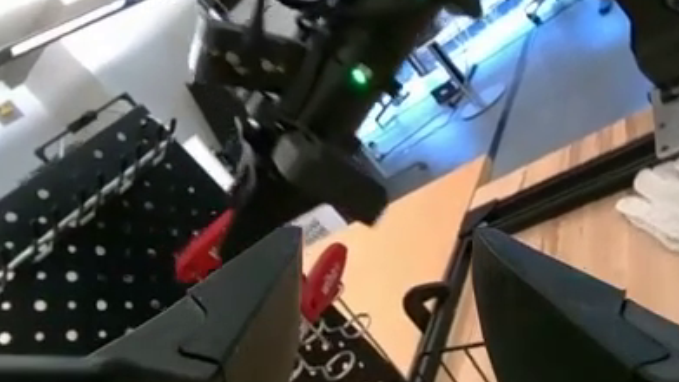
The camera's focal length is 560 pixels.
[request] Please identify which of pixel (339, 263) and pixel (132, 33) is nearest the camera. Reply in plain English.
[reply] Pixel (339, 263) is nearer the lens.
[request] From where this photo was taken, how far away is pixel (202, 330)? Reply in plain English.
[reply] Somewhere near 0.067 metres.
[request] How far back from the lens is pixel (391, 138)? Reply in plain English.
[reply] Depth: 4.684 metres.
[request] At what distance from the camera does pixel (117, 37) appear? Reply in plain English.
[reply] 4.410 metres from the camera.
[request] What's the camera depth reading for pixel (391, 377)? Reply in plain English.
[reply] It's roughly 0.504 metres from the lens.
